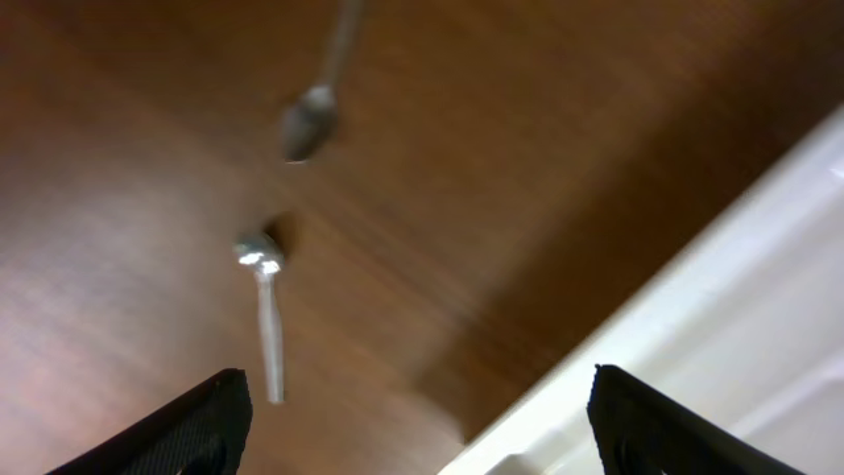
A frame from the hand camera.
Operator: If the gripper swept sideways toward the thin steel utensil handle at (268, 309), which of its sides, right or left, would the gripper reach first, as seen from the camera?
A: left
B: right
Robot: B
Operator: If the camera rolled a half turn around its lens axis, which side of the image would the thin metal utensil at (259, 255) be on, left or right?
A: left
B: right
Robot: B
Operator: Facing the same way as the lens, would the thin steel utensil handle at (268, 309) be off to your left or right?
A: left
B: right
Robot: A
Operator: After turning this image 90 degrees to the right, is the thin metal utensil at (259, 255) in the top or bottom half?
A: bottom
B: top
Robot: B
